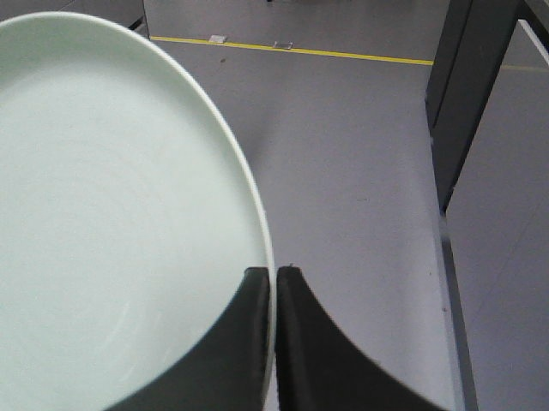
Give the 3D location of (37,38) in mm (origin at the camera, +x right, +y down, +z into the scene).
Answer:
(-83, -54, 151)

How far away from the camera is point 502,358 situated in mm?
894

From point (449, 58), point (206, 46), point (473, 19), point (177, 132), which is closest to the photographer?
point (177, 132)

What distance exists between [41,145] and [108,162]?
1.18 inches

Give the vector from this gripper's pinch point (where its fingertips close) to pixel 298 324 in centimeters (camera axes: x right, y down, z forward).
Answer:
(0.5, -0.3, -3.6)

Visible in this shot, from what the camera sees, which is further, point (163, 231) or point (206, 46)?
point (206, 46)

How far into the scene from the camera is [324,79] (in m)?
2.462

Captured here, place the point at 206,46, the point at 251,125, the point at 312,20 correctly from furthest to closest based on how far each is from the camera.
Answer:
the point at 312,20 → the point at 206,46 → the point at 251,125

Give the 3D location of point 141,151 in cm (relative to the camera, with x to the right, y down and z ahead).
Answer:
(-4.8, -1.4, 15.4)

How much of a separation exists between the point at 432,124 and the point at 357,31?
1.351m

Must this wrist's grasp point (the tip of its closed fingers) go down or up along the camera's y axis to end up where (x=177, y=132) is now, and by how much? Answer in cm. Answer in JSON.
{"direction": "up", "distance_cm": 5.1}

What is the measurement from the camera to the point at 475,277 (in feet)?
3.652

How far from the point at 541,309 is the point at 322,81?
6.222 ft

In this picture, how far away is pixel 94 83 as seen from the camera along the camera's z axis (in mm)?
159

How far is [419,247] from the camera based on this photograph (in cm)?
148.8

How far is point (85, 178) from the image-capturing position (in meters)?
0.161

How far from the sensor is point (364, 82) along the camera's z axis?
2434 millimetres

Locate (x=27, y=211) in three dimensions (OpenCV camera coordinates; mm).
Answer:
(-95, 8, 165)

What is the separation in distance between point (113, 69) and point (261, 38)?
2.951 metres

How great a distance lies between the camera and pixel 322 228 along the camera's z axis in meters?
1.554

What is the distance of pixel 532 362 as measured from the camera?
30.04 inches

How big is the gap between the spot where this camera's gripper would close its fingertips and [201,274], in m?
0.034

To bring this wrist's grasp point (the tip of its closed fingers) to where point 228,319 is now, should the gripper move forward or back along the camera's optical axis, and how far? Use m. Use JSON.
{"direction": "back", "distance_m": 0.032}

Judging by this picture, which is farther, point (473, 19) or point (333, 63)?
point (333, 63)

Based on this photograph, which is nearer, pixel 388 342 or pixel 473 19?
pixel 388 342

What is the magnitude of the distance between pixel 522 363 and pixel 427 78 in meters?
1.989

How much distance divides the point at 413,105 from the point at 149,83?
89.17 inches
